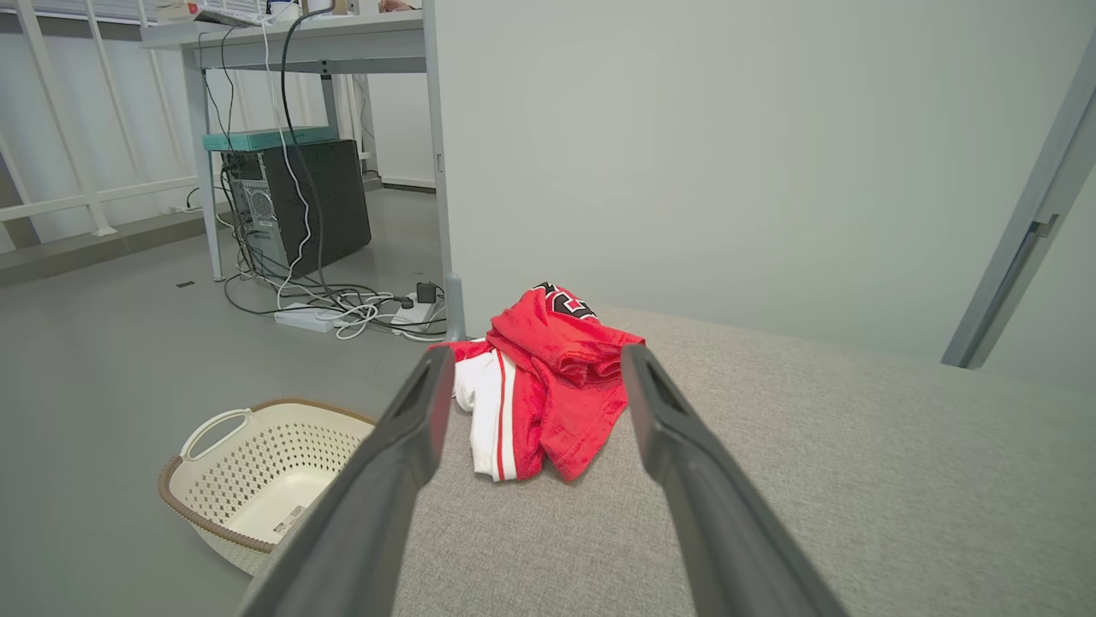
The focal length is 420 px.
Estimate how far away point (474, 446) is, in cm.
30.5
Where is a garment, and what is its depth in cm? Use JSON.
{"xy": [538, 386], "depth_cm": 32.7}
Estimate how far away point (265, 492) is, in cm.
70.9
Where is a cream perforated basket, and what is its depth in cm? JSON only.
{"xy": [241, 487], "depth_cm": 67.9}
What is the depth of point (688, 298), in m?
0.825
